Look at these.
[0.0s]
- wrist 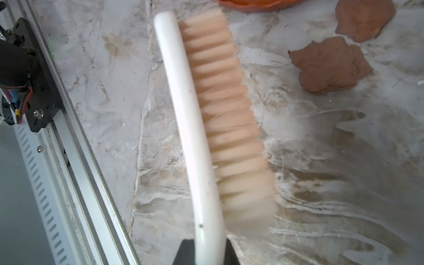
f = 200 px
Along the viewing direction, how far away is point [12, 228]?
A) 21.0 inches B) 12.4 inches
B
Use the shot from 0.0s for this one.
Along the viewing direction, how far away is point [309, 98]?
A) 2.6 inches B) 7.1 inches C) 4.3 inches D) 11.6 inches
B
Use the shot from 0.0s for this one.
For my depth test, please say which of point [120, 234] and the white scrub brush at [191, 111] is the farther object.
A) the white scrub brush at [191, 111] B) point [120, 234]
B
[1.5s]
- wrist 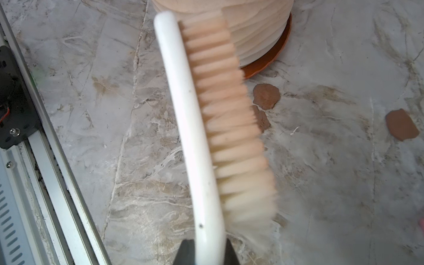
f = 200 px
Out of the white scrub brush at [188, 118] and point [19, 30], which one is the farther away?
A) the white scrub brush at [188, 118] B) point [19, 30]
B
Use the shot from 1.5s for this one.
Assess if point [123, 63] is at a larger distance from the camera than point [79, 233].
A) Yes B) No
A
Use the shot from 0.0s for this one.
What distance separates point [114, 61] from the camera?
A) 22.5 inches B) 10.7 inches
B
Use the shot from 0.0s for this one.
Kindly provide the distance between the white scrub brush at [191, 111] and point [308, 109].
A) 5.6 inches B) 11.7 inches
A
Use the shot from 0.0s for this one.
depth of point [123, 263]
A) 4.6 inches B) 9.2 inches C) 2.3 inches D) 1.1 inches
B
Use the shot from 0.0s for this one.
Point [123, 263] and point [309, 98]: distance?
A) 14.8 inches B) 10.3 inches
B
